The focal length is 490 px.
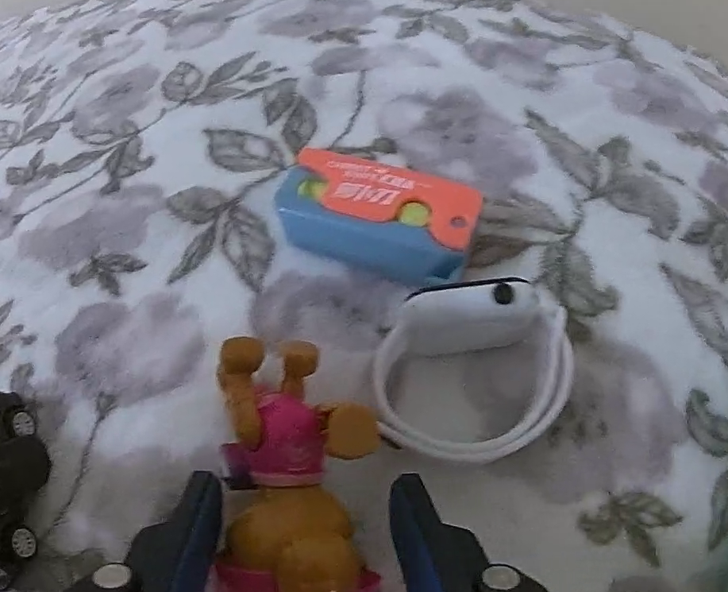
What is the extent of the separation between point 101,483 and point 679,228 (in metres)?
0.239

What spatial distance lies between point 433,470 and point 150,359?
0.102m

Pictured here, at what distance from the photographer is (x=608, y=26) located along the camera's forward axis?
26.5 centimetres

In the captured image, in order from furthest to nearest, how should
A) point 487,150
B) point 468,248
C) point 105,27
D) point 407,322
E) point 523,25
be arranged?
1. point 105,27
2. point 523,25
3. point 487,150
4. point 468,248
5. point 407,322

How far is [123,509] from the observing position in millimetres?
129

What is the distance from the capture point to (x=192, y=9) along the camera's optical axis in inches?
12.65

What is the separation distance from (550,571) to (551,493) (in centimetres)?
2.3

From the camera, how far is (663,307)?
0.510 ft

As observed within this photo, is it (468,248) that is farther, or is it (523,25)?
(523,25)

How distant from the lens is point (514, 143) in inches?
7.90

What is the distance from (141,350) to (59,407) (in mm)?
39

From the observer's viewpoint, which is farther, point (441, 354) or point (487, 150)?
point (487, 150)

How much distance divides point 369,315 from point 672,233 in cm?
13.1

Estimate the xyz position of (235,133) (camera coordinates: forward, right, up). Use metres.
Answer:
(0.220, -0.059, 0.080)

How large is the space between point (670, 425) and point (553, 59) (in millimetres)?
204

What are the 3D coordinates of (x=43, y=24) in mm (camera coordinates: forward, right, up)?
(394, -337, 319)

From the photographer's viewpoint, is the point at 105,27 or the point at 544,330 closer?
the point at 544,330

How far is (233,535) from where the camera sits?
0.098m

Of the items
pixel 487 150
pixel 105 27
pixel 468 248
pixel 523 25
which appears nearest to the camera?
pixel 468 248

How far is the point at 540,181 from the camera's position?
188 millimetres

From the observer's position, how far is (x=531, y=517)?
12.3 cm

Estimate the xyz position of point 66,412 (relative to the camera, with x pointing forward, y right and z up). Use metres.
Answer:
(0.149, -0.107, -0.040)

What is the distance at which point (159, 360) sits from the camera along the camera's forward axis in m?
0.158
